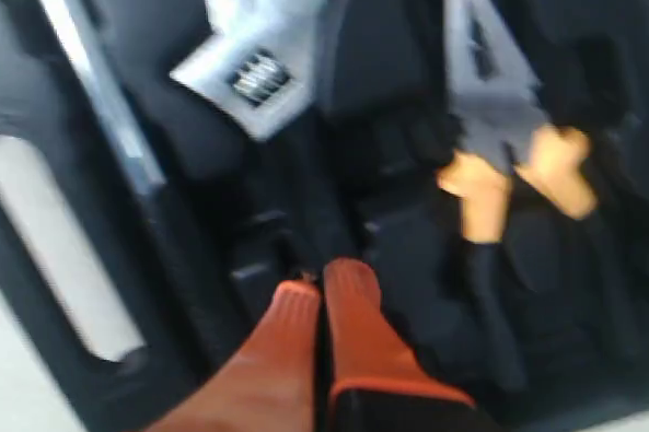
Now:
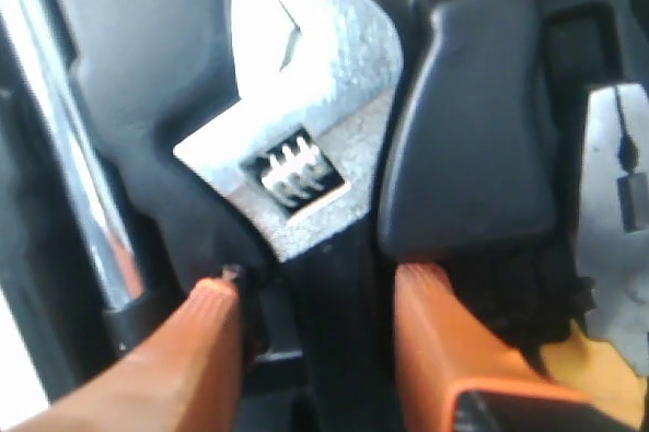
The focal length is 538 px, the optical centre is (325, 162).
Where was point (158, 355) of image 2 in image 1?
on the gripper
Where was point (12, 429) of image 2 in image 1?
moved
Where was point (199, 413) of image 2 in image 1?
on the gripper
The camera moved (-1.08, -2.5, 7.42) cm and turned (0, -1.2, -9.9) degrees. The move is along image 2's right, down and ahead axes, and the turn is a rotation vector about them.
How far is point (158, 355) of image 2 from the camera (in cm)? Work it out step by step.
Match in image 1: it moves with the camera, so can't triangulate
Depth ≈ 7.9 cm
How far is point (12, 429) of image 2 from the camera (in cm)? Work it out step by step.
Match in image 1: it moved, so can't triangulate
Depth ≈ 6.1 cm
